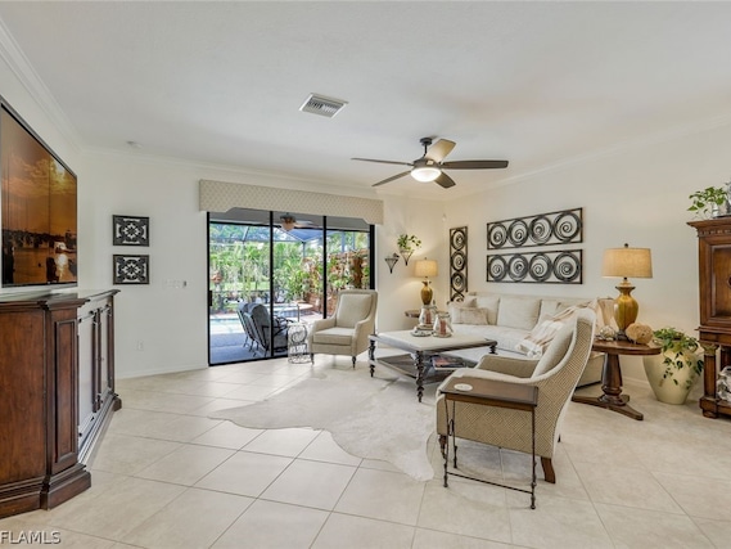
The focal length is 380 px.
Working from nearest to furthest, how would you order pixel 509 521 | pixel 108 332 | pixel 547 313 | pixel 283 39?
pixel 509 521 < pixel 283 39 < pixel 108 332 < pixel 547 313

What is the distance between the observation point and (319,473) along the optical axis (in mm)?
2381

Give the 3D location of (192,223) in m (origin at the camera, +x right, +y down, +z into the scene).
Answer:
(-2.26, -0.67, 5.05)

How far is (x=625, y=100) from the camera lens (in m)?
3.08

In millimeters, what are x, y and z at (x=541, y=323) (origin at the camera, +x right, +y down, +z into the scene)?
(2048, 565, 4294)

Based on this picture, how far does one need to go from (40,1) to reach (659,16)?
3.38 metres

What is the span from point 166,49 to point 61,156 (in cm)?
206

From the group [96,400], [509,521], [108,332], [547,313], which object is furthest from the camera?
[547,313]

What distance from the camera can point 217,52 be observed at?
2.49 m

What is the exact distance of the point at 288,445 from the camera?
278 cm

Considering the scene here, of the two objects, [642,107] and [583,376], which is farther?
[583,376]

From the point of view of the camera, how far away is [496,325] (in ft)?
17.2

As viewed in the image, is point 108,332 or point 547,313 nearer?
point 108,332

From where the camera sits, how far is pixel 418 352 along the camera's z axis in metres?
3.67

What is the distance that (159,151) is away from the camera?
4537 mm

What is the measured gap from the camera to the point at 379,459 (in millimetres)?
2537

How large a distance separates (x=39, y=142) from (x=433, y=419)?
357cm

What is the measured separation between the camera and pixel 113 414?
3445 mm

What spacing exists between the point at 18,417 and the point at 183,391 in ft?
6.85

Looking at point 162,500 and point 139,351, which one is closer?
point 162,500

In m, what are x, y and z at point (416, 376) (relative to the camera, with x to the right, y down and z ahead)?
(0.52, 1.01, 3.75)

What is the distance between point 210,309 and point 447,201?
439 centimetres

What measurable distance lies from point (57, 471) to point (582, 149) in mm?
5421
